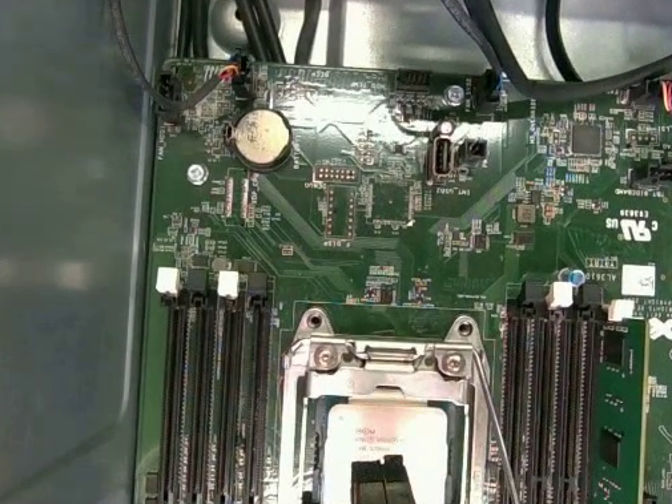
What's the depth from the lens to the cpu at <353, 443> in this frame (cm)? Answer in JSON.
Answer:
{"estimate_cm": 18.4}
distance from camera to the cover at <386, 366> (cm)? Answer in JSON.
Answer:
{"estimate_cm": 18.8}
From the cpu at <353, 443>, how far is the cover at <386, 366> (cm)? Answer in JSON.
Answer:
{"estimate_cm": 2.9}
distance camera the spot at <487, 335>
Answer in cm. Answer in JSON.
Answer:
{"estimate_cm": 19.4}
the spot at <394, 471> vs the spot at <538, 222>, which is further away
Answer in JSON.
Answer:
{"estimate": "spot at <538, 222>"}
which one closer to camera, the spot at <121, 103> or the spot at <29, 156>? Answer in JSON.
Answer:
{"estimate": "spot at <29, 156>"}
